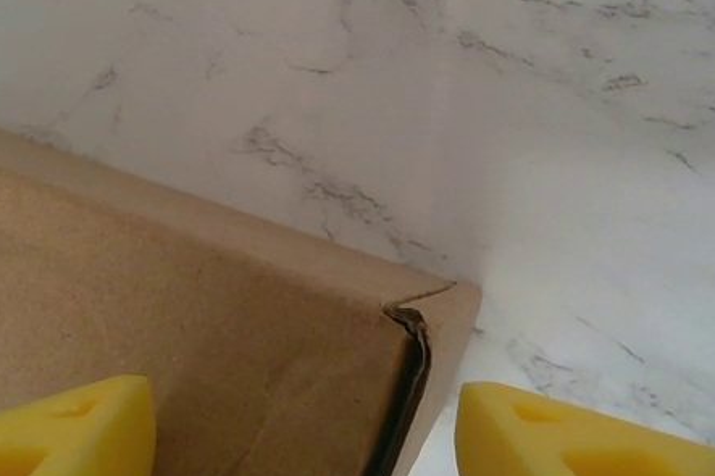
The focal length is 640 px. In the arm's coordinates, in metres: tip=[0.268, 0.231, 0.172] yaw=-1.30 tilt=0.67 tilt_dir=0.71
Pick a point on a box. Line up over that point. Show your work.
Box: pixel (267, 331)
Going straight down, the gripper lands at: (305, 411)
Offset right in the picture ≈ -0.005 m
Offset up in the picture ≈ 0.011 m
Picture right, in the arm's axes = (cos(yaw), sin(yaw)) = (cos(-1.30), sin(-1.30)) = (0.267, -0.964)
Picture up, in the arm's axes = (-sin(yaw), cos(yaw)) = (0.964, 0.267)
Move = offset right × picture right + offset up × picture up = -0.005 × (0.267, -0.964) + 0.011 × (0.964, 0.267) = (0.009, 0.008) m
New position = tip + move = (0.268, 0.231) + (0.009, 0.008) = (0.277, 0.239) m
Distance to move = √(0.009² + 0.008²) = 0.012 m
Lined up to begin with (within 0.02 m)? 0.012 < 0.02, so yes
